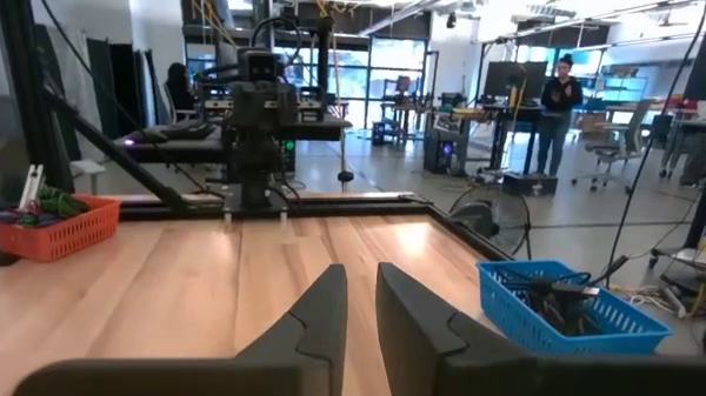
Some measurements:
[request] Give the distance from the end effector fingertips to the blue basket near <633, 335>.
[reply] Distance from the claw tips to the blue basket near <633, 335> is estimated at 346 mm.
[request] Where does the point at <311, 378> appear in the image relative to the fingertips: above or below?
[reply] The point at <311, 378> appears below the fingertips in the image.
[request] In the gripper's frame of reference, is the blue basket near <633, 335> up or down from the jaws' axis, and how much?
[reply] The TCP, moving up or down in the end effector's frame to center on the blue basket near <633, 335>, needs to go 158 mm down.
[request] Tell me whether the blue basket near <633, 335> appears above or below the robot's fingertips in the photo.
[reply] In the photo, the blue basket near <633, 335> is below the robot's fingertips.
